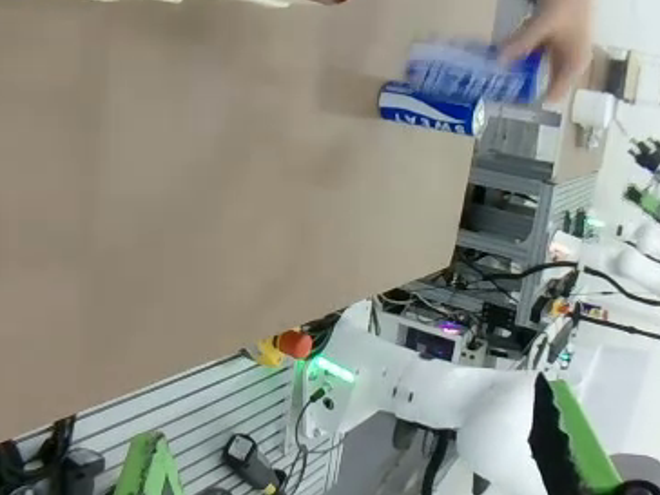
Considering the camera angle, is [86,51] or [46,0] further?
[86,51]

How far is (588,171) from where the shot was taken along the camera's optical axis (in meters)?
3.00

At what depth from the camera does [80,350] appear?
0.51 meters

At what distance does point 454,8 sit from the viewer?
0.94 meters

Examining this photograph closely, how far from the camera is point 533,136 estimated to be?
13.148ft

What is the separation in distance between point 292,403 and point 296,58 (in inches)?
24.53

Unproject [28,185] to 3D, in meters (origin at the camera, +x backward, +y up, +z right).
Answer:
(-0.428, 0.044, -0.211)

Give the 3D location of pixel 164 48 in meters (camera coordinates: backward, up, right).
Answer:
(-0.503, 0.161, -0.133)

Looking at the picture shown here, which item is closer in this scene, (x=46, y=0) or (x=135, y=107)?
(x=46, y=0)

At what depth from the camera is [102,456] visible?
0.71 meters

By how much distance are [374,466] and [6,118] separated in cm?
359.3

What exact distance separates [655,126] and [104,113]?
14.506 ft

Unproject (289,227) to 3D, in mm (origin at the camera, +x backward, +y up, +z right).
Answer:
(-721, 22, -45)

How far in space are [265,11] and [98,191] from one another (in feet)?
0.79

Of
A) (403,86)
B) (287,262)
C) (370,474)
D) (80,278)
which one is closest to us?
(80,278)

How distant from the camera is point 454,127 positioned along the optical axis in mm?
798

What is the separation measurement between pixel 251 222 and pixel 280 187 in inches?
2.17

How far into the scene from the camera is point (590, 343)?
314.8 cm

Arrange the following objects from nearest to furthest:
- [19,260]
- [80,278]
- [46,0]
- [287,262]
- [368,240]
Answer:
[46,0] < [19,260] < [80,278] < [287,262] < [368,240]

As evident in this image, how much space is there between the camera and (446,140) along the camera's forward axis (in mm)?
1030

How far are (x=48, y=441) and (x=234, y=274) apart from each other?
0.942 ft

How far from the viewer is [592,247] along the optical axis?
8.546 feet

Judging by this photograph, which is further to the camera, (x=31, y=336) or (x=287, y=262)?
(x=287, y=262)
